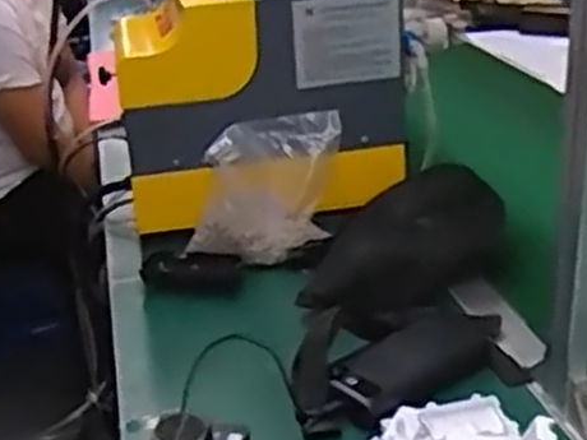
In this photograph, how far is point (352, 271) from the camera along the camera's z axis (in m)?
0.926

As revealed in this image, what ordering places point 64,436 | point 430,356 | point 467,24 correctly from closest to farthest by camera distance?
point 430,356, point 64,436, point 467,24

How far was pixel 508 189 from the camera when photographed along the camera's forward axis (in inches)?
88.13

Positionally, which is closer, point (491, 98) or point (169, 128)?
point (169, 128)

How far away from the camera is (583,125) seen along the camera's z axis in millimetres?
687

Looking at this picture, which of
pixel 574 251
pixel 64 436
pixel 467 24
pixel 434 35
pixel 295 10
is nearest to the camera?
pixel 574 251

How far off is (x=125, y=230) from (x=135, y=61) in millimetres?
217

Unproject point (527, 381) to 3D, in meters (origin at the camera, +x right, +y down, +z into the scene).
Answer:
(0.196, 0.137, 0.812)

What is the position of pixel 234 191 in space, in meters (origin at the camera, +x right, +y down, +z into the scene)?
(-0.066, -0.031, 1.021)

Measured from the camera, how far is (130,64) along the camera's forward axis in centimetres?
100.2

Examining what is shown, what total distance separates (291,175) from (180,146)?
130mm

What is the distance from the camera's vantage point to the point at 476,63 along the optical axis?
204.6 centimetres

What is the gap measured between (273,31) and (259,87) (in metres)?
0.064

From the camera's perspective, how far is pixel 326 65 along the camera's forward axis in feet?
3.365

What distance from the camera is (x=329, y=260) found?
95.5 centimetres

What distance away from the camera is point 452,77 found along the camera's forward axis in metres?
2.071

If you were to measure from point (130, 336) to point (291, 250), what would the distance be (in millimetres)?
193

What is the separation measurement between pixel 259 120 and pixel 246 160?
46 mm

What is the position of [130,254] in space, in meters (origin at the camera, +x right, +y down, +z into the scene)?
(-0.195, 0.041, 1.107)

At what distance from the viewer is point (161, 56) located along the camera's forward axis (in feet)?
3.237

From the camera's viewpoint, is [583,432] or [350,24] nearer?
[583,432]

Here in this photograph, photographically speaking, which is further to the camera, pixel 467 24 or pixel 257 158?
pixel 467 24

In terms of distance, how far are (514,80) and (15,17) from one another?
1097mm
